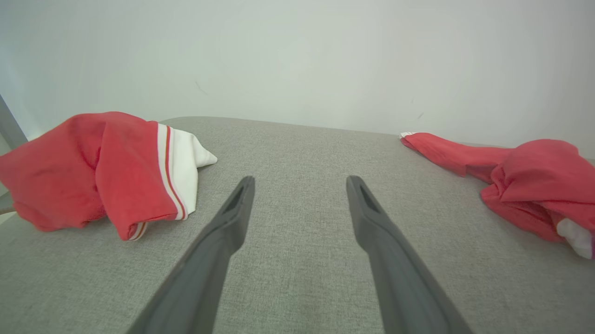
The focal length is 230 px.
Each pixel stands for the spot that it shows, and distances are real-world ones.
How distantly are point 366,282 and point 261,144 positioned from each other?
0.257m

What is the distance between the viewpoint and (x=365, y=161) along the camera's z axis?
33.6 cm

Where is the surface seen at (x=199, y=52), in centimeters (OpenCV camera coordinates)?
(-24.6, -31.2, 55.5)

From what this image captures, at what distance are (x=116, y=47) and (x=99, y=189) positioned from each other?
58.6 cm

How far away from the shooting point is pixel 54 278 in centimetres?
17.8

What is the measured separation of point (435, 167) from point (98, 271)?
415 mm

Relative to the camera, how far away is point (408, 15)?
1.582 feet

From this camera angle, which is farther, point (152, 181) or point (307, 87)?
point (307, 87)

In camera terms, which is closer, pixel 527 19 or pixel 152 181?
pixel 152 181

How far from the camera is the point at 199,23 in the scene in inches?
20.53

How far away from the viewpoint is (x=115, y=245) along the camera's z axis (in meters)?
0.205

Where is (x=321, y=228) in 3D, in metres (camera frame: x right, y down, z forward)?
(0.023, 0.051, 0.229)

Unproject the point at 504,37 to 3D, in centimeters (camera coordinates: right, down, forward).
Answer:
(46.3, -31.7, 48.5)

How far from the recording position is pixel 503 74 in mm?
527

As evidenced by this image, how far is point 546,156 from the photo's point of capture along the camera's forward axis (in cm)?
22.5

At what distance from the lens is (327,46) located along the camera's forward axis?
52.8 centimetres

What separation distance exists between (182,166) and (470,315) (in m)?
0.305

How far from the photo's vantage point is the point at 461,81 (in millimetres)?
544

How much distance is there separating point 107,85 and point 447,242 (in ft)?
2.803

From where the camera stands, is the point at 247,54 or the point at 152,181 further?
the point at 247,54

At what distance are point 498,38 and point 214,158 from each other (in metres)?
0.660

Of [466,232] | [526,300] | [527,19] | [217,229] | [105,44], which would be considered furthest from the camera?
[105,44]

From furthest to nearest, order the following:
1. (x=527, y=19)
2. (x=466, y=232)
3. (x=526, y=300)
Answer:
(x=527, y=19) > (x=466, y=232) > (x=526, y=300)
